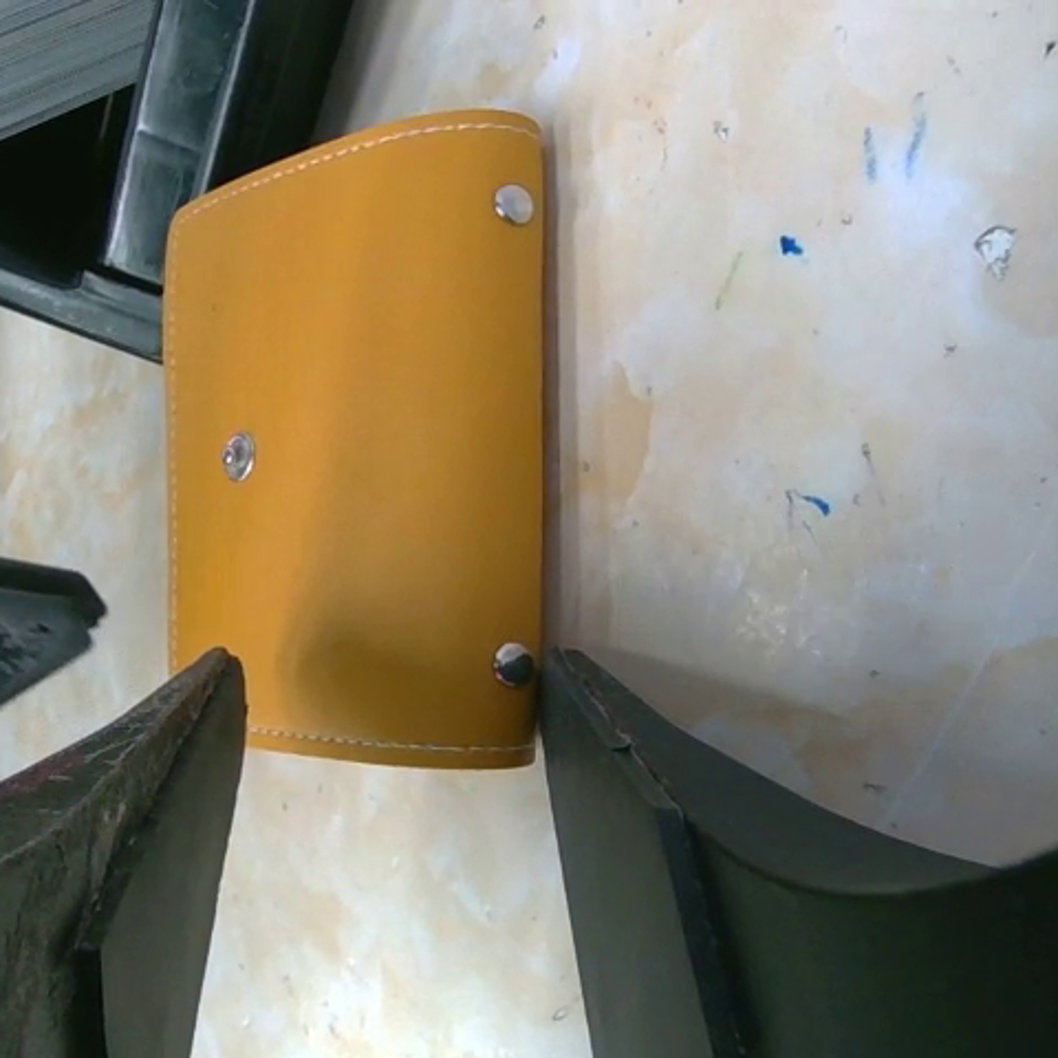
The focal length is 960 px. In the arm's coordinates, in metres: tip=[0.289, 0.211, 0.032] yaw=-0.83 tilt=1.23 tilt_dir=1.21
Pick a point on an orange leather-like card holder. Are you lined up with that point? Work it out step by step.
Orange leather-like card holder: pixel (355, 263)
Going straight down, the gripper lands at: (402, 666)
Gap right in the image: about -0.004 m
Gap up in the image: about 0.065 m
Image right, in the arm's axes = (cos(yaw), sin(yaw)) = (cos(-0.83), sin(-0.83)) = (0.675, -0.738)
Image up, in the arm's axes = (-sin(yaw), cos(yaw)) = (0.738, 0.675)
Move = gap right * image right + gap up * image up = -0.004 * (0.675, -0.738) + 0.065 * (0.738, 0.675) = (0.045, 0.047) m
Goal = tip + move = (0.289, 0.211) + (0.045, 0.047) = (0.334, 0.258) m
Length of the move = sqrt(0.045^2 + 0.047^2) = 0.065 m
Lined up (within 0.02 m)? 0.065 >= 0.02, so no
